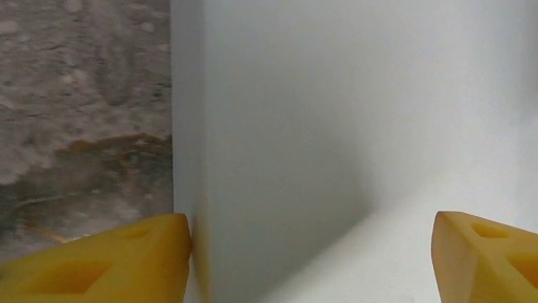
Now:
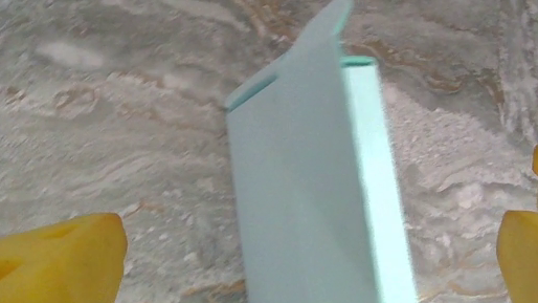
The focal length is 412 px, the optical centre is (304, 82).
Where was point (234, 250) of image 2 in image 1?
[174, 73]
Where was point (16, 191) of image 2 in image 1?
out of view
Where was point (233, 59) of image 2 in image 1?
out of view
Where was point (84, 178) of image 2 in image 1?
out of view
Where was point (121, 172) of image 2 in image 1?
out of view
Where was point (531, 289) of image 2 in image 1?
on the gripper
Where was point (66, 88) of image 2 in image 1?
out of view
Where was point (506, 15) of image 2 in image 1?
out of view
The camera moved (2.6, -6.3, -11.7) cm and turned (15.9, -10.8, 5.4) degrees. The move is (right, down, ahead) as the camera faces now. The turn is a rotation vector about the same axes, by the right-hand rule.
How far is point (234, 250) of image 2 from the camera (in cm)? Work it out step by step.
In image 1: (174, 73)
Lens distortion: small
Without the rotation = (174, 73) rotated by (-15.9, 10.8, -5.4) degrees = (258, 197)
Shift in y = 197 - 250 = -53 px
Pixels from centre = 197 - 82 = 115 px
Depth = (focal length * move down - pixels from centre * move ahead) / shift = (412 * (-6.3) - 115 * (-11.7)) / (-53) = (-2595.6 - (-1345.5)) / (-53) = -1250.1 / (-53) = 23.6 cm
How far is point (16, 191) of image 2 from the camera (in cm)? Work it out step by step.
In image 1: out of view, so can't triangulate
Estimated depth ~ 20.4 cm
